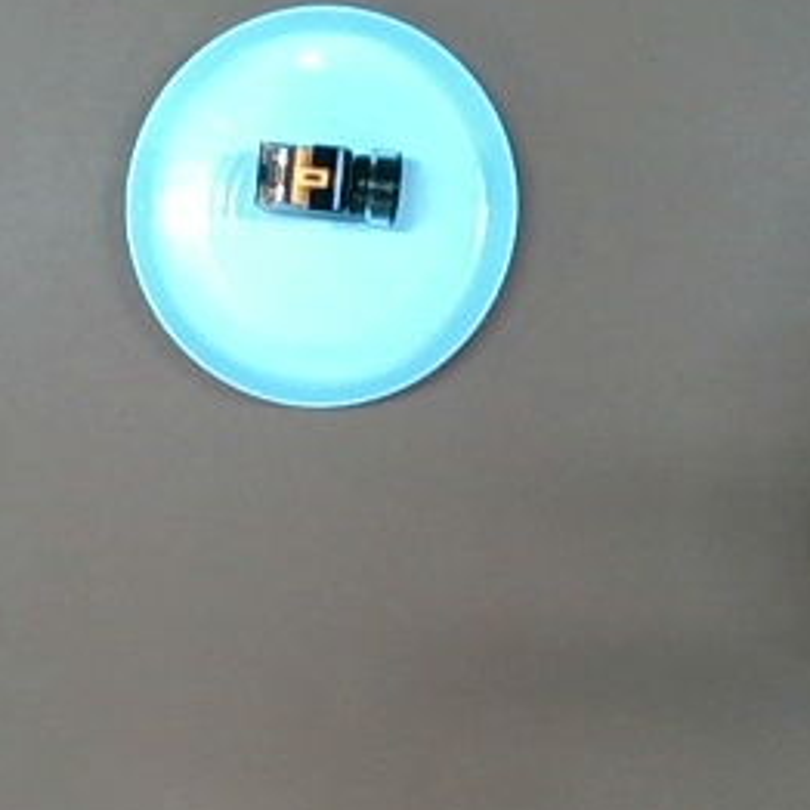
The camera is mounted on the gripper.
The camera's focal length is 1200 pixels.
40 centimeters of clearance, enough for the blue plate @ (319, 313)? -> yes
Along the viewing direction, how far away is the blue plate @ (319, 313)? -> 58.6 centimeters
